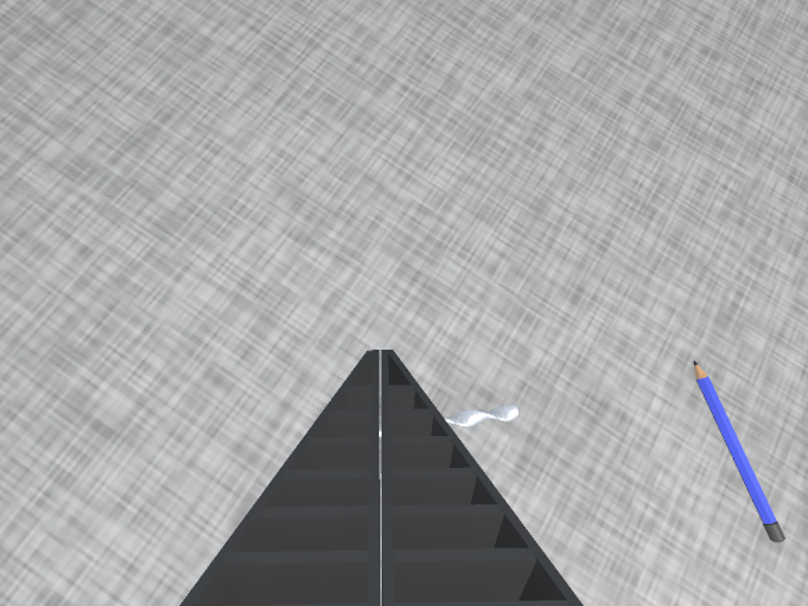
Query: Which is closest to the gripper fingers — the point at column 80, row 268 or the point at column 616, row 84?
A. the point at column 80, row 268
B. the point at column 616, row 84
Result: A. the point at column 80, row 268
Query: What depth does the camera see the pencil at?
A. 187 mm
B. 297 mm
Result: B. 297 mm
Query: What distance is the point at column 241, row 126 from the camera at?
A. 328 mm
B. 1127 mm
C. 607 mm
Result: A. 328 mm
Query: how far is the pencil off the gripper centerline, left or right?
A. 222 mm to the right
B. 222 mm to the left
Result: A. 222 mm to the right
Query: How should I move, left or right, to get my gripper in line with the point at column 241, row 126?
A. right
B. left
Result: B. left
